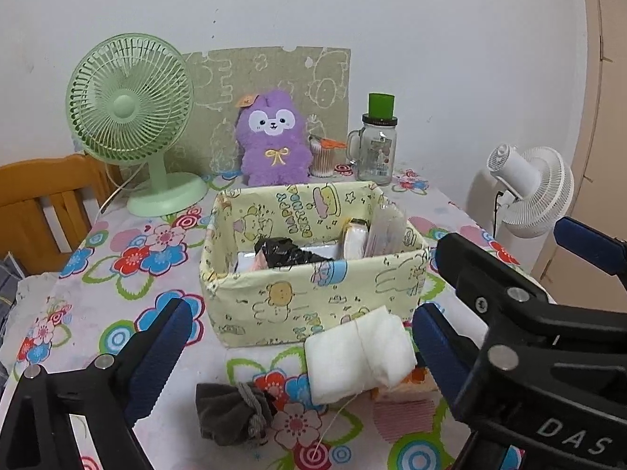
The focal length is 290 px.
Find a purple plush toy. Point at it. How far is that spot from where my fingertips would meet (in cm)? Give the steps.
Where the fingertips would meet: pixel (300, 297), depth ≈ 13.1 cm
Purple plush toy: pixel (269, 131), depth ≈ 53.1 cm
Ahead = object depth - fingertip depth = 53.1 - 13.1 = 40.0 cm
Right of the fingertips ≈ -5.8 cm
Down from the fingertips ≈ -20.6 cm
Distance = sqrt(ahead^2 + right^2 + down^2) = sqrt(40.0^2 + (-5.8)^2 + (-20.6)^2) = 45.4 cm
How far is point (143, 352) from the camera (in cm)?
7.5
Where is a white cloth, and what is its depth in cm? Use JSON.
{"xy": [369, 352], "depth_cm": 20.7}
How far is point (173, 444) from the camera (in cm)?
16.6
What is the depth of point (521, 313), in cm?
5.7
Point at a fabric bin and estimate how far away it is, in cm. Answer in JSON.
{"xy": [272, 305], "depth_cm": 22.4}
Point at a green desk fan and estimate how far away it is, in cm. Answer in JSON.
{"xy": [128, 104], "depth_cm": 34.0}
